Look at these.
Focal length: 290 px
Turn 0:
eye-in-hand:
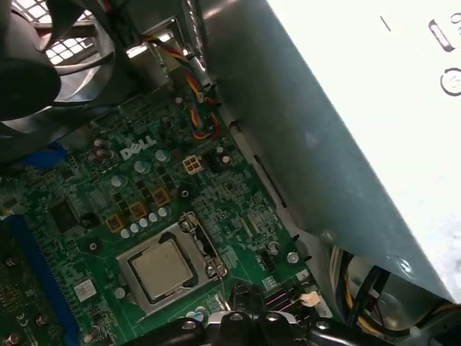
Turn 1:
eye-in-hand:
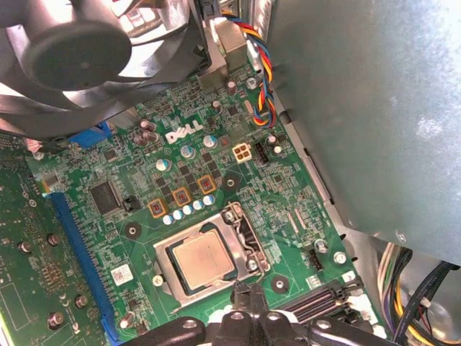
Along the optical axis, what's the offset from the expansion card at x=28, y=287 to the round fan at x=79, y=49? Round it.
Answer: about -5 cm
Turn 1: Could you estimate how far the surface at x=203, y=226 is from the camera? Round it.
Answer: about 19 cm
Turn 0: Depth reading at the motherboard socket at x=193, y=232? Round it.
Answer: about 20 cm
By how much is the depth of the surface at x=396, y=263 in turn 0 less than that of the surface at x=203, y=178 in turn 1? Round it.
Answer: 11 cm
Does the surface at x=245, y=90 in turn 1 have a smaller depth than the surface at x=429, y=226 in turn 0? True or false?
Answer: false
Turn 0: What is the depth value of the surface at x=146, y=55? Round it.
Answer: about 18 cm
